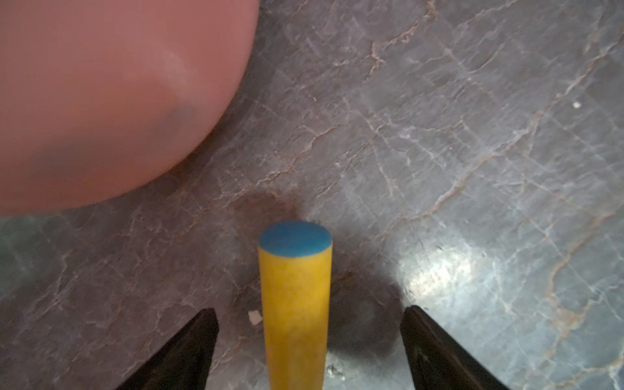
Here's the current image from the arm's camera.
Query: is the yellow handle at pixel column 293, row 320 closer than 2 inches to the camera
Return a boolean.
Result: False
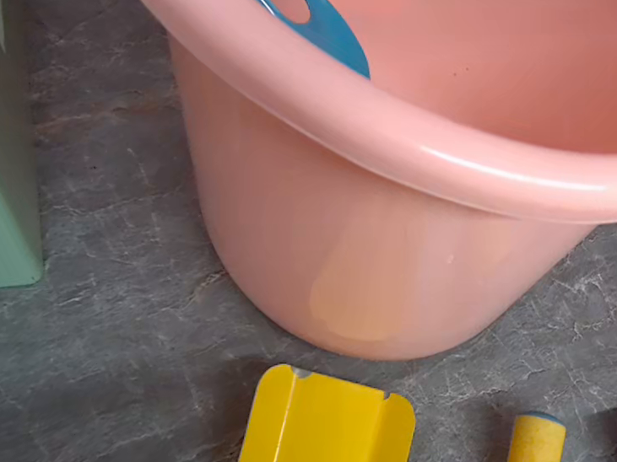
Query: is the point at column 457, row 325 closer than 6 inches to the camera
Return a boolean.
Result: False
